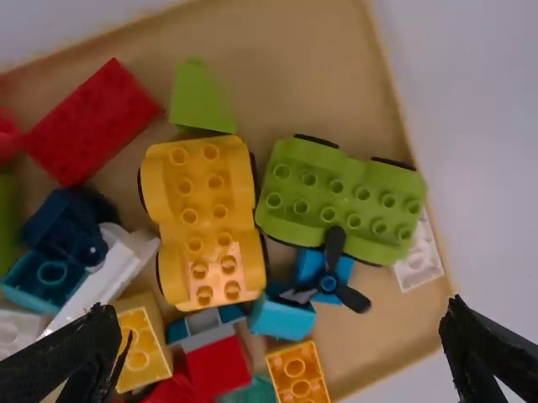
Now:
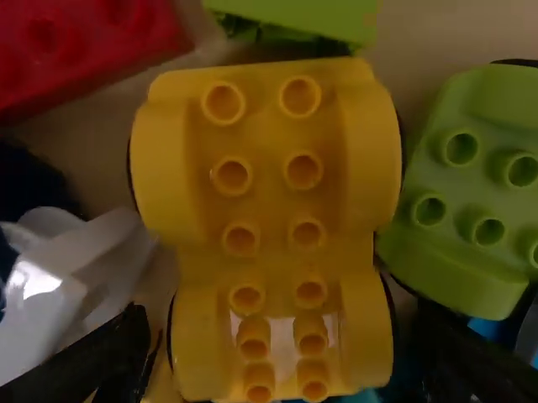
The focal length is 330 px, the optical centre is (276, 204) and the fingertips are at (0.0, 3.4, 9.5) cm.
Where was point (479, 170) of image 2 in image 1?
[292, 180]
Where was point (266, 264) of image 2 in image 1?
[202, 228]
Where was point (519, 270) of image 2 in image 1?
[319, 223]
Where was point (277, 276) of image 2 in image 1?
[211, 234]
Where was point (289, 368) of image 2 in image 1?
[219, 286]
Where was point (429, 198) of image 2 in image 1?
[273, 194]
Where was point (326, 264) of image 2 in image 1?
[233, 227]
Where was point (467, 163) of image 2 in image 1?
[287, 178]
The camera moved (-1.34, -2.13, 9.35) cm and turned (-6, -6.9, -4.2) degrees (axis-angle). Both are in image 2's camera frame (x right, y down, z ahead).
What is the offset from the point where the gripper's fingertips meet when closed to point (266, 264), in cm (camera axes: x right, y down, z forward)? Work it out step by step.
Match in image 1: (202, 228)
Lens distortion: small
Without the rotation = (202, 228) rotated by (6, 6.9, 4.2) degrees = (243, 189)
Shift in y = 189 - 264 = -75 px
Pixels from centre = 189 - 204 = -15 px
Depth = (focal length × move down - pixels from centre × move ahead) / shift = (330 × (-2.13) - (-15) × 9.35) / (-75) = (-702.9 - (-140.25)) / (-75) = -562.65 / (-75) = 7.5 cm
Right of the camera = (x - centre x) × depth / focal length = (266 - 276) × 7.5 / 330 = -0.2 cm
Down from the camera = (y - centre y) × depth / focal length = (264 - 204) × 7.5 / 330 = 1.4 cm
From the fingertips = (right, down, depth) - fingertips = (-0.2, 1.4, 7.5) - (0.0, 3.4, 9.5) = (-0.2, -2.0, -2.0) cm
Between the fingers? no
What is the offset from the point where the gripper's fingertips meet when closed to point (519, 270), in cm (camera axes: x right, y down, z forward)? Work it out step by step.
Match in image 1: (319, 223)
Lens distortion: small
Without the rotation = (319, 223) rotated by (6, 6.9, 4.2) degrees = (360, 193)
Shift in x = 360 - 519 = -159 px
Pixels from centre = 360 - 276 = 84 px
Depth = (focal length × move right - pixels from centre × move ahead) / shift = (330 × (-1.34) - 84 × 9.35) / (-159) = (-442.2 - 785.4) / (-159) = -1227.6 / (-159) = 7.7 cm
Right of the camera = (x - centre x) × depth / focal length = (519 - 276) × 7.7 / 330 = 5.7 cm
Down from the camera = (y - centre y) × depth / focal length = (270 - 204) × 7.7 / 330 = 1.5 cm
From the fingertips = (right, down, depth) - fingertips = (5.7, 1.5, 7.7) - (0.0, 3.4, 9.5) = (5.7, -1.9, -1.8) cm
Between the fingers? no
